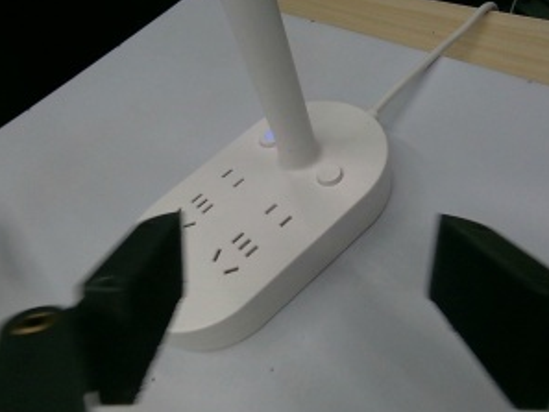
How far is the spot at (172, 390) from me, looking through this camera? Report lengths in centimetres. Looking through the camera, the spot at (172, 390) is about 20.8 cm away.
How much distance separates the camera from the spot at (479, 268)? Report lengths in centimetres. In camera coordinates, the spot at (479, 268) has a depth of 8.1 cm.
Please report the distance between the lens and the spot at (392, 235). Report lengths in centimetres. From the lens, the spot at (392, 235) is about 22.7 cm away.
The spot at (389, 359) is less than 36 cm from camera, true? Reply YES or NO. YES
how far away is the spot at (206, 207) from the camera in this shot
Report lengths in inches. The spot at (206, 207) appears at a camera distance of 9.4 in.
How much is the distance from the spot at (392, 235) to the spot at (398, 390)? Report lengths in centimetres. distance from the spot at (392, 235) to the spot at (398, 390) is roughly 8.2 cm
